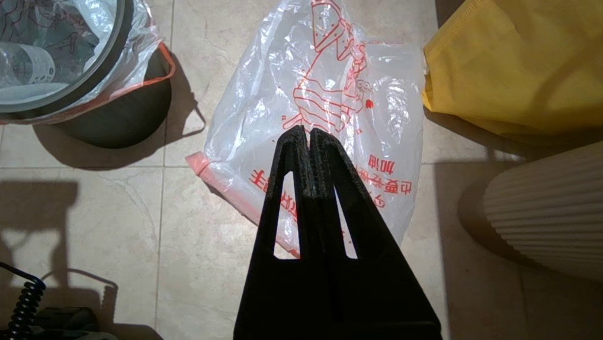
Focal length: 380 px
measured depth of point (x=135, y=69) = 463 mm
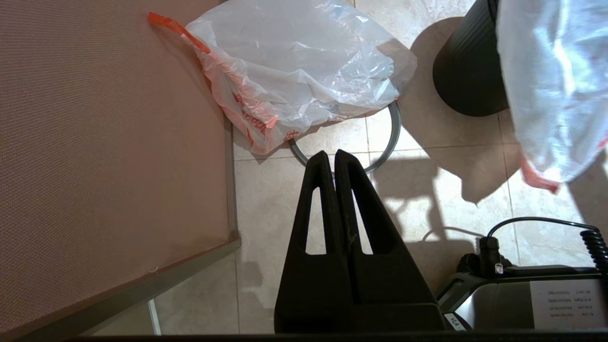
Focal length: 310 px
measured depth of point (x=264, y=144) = 546 mm
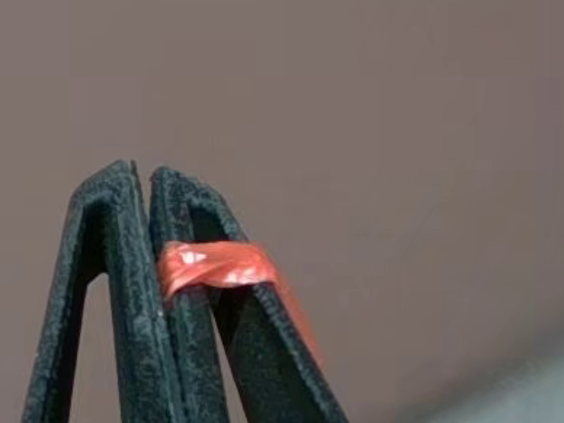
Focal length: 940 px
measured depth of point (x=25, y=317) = 587 mm
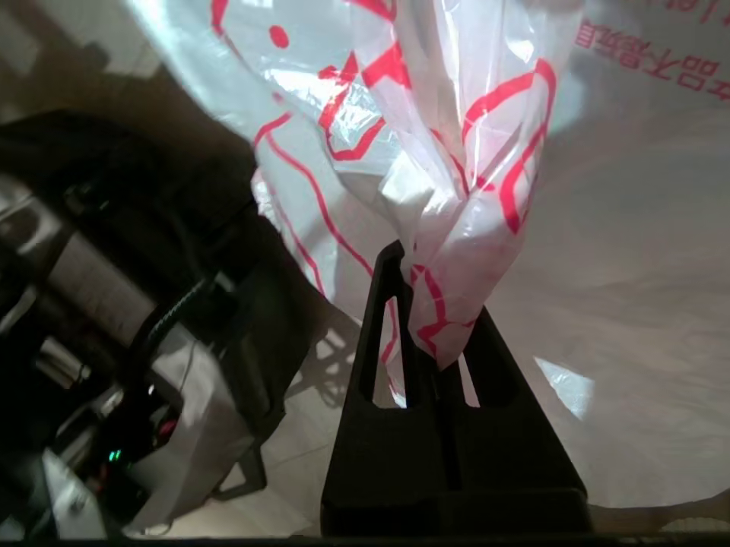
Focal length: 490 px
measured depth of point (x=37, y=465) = 386 mm
